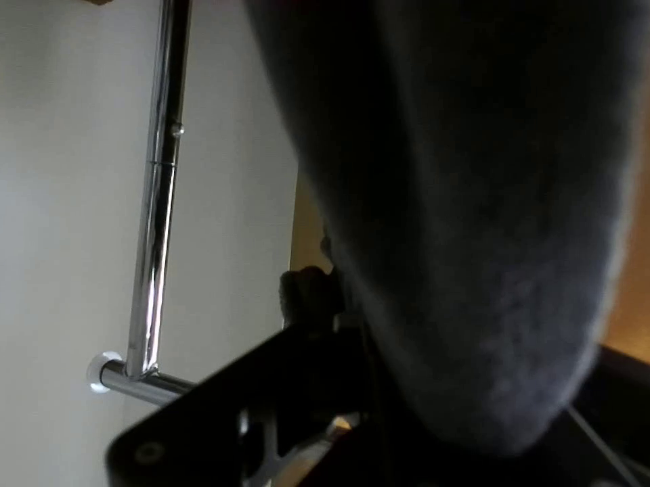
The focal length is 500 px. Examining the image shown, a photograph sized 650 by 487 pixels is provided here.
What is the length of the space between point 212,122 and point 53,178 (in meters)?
0.535

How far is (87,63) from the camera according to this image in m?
1.581

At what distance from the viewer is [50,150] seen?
4.975ft

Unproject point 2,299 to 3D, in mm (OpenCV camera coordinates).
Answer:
(-963, 169, 1437)

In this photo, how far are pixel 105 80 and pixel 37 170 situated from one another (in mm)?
400

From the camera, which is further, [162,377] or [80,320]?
[80,320]

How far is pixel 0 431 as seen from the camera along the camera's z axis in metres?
1.473

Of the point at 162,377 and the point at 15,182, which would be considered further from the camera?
the point at 15,182

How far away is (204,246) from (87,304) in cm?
47.2

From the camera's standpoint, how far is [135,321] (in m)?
0.533

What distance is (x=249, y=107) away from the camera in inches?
62.73

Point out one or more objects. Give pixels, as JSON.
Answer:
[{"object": "robe", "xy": [493, 271]}]

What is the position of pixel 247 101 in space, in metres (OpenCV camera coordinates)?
(-0.252, -0.458, 1.594)

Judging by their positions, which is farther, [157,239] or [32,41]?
[32,41]

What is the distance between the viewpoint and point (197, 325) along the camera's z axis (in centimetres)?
170.7

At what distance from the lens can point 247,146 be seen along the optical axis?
1.601m

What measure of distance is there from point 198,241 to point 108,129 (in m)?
0.509

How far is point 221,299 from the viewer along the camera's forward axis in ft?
5.462
